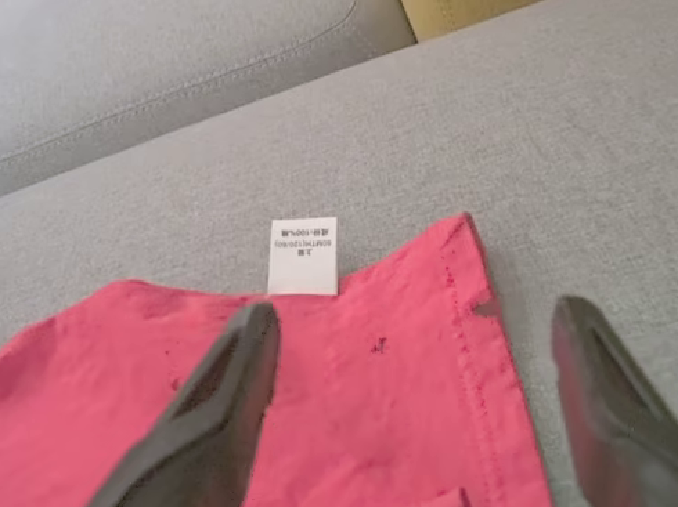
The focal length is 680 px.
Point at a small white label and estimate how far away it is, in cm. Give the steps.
Position in the image: (303, 238)
Edge pixels: (302, 218), (302, 293)
Size in the image = 293 - 218 = 75 px
Actual size ~ 3.0 cm
Distance from the camera = focal length * actual size / size in the image = 680 * 3.0 / 75 = 27.2 cm
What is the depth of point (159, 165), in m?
0.396
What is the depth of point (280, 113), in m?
0.404
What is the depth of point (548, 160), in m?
0.287
